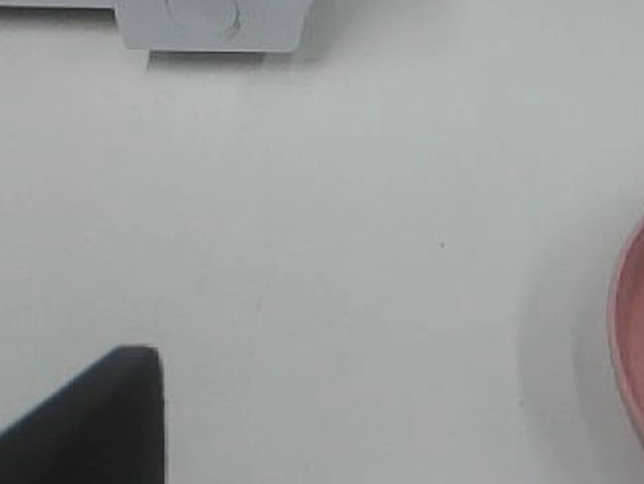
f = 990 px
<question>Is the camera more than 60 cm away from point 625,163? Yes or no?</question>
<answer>No</answer>
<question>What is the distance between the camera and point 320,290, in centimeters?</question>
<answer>42.8 cm</answer>
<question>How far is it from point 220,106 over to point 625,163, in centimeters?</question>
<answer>20.3 cm</answer>
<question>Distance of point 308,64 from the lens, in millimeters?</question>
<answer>520 mm</answer>
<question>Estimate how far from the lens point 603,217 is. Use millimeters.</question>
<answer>434 mm</answer>
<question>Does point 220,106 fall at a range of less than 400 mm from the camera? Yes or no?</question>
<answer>No</answer>
